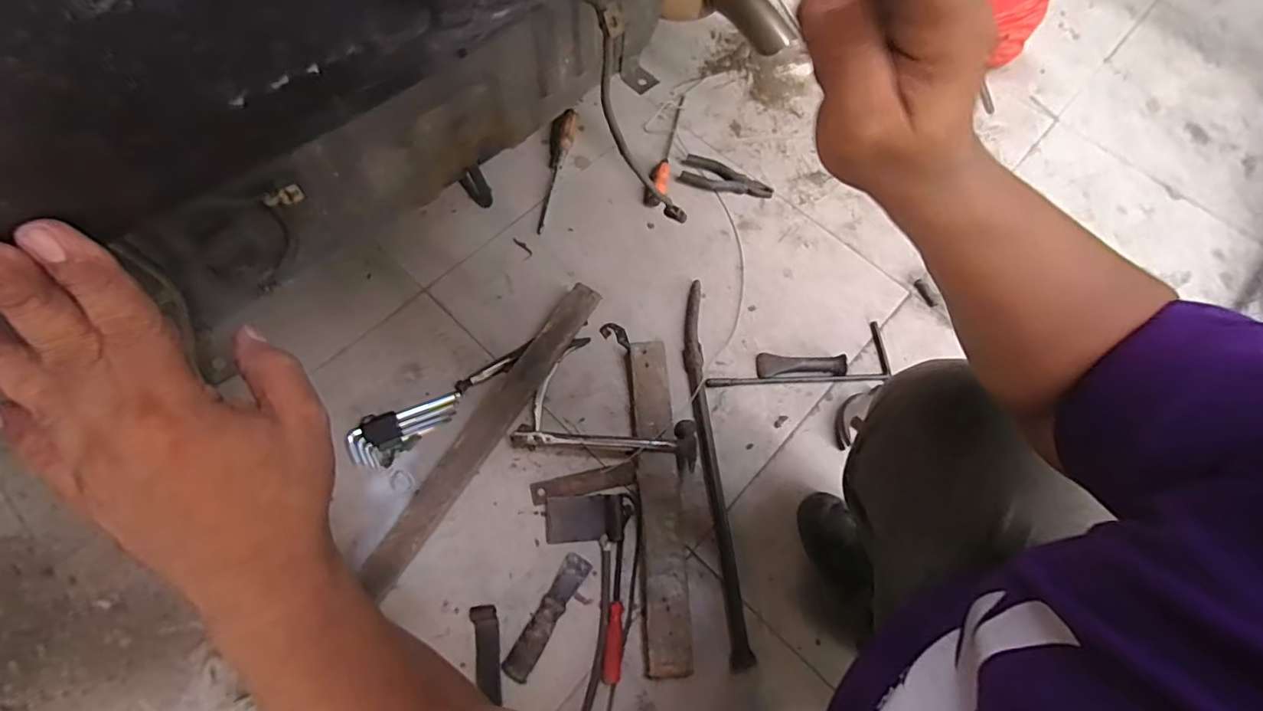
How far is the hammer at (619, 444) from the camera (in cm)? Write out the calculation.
Opposite edges: (514, 444), (697, 444)
Actual size across the view ~ 26.8 cm
Size in the image = 697 - 514 = 183 px
Focal length ~ 540 px
Depth = focal length * actual size / size in the image = 540 * 26.8 / 183 = 79.1 cm
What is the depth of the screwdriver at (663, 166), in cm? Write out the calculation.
Opposite edges: (682, 94), (651, 207)
Actual size across the view ~ 22.7 cm
Size in the image = sqrt((682 - 651)**2 + (207 - 94)**2) = 117 px
Depth = focal length * actual size / size in the image = 540 * 22.7 / 117 = 104.8 cm
